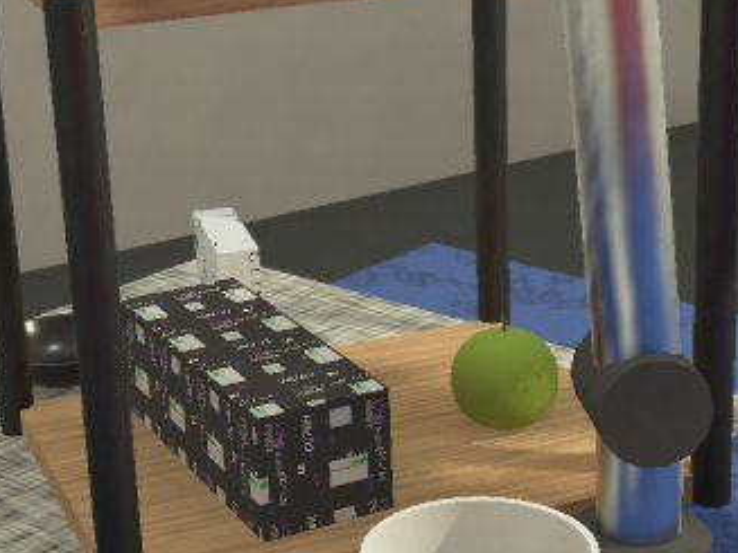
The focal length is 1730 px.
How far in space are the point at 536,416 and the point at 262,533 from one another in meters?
0.18

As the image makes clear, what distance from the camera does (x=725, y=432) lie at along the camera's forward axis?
0.90m

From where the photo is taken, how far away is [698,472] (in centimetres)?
90.9

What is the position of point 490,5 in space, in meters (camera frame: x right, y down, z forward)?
(0.075, -0.166, 1.064)

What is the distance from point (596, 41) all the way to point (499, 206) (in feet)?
1.27

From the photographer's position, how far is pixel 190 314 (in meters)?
0.97

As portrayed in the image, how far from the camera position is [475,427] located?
0.98 m

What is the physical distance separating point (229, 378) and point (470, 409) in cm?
15.0

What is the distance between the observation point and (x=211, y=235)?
3.831ft

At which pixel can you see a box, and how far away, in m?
[258, 407], 0.845 m

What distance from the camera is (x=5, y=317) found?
100.3 centimetres

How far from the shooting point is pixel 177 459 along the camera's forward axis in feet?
3.12

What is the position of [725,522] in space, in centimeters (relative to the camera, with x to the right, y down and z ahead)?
(18.3, 12.6, 89.7)

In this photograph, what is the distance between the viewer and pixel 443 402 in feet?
3.32
